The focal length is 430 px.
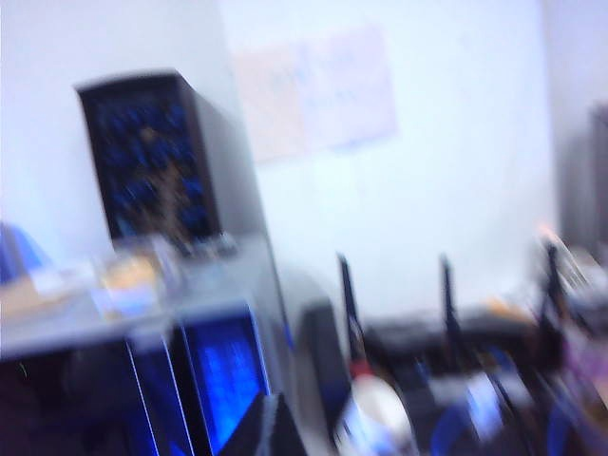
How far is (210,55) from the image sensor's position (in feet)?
3.23

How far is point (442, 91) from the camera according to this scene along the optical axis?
85.6cm

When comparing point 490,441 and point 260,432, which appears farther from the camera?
point 490,441

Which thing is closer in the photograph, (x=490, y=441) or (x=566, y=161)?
(x=490, y=441)

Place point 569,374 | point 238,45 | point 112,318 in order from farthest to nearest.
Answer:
point 238,45
point 569,374
point 112,318

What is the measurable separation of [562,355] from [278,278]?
516mm

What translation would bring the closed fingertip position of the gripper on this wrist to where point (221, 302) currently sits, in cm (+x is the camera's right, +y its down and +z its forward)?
(-8.4, 4.4, 36.3)

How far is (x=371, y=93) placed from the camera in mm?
843

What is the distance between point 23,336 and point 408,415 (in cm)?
46.3

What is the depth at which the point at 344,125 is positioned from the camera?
849 mm

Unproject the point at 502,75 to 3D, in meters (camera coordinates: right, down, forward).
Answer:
(0.382, -0.300, 0.861)

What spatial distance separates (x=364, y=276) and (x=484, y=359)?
320mm

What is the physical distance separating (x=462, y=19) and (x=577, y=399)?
68.2 centimetres

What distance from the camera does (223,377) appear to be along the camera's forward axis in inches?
18.70

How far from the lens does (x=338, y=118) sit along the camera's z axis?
84.6 cm

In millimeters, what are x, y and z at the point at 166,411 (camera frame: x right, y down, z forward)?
(-155, 202, 473)

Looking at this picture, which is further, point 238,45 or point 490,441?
point 238,45

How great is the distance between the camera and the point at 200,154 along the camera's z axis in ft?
3.05

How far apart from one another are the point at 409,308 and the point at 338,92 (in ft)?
1.57

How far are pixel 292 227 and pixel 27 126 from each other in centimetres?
65.1

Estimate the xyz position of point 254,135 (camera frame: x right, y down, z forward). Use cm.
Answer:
(-10.7, -17.7, 83.8)

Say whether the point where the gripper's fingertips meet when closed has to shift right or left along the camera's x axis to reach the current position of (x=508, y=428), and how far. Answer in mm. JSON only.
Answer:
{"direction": "right", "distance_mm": 251}

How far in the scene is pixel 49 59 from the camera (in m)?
0.96

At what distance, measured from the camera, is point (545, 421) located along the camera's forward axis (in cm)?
53.4

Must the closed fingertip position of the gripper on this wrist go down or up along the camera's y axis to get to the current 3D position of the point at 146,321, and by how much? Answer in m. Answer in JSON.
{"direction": "down", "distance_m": 0.062}

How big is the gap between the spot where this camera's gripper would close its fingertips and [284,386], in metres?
0.56

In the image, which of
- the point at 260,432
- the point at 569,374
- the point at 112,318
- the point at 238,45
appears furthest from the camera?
the point at 238,45
